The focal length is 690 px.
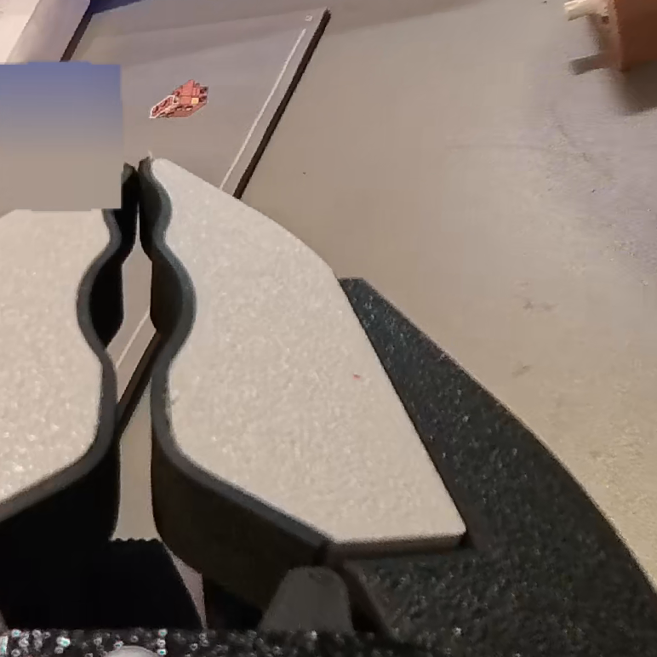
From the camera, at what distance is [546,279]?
0.592ft

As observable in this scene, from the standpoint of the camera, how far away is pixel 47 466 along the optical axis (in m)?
0.07

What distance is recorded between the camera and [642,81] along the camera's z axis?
201 millimetres

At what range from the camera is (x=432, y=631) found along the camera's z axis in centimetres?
6.5

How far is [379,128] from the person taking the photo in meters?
0.22

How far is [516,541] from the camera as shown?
0.241 ft

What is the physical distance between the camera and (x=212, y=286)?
9.2 centimetres

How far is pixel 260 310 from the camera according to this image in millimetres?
91
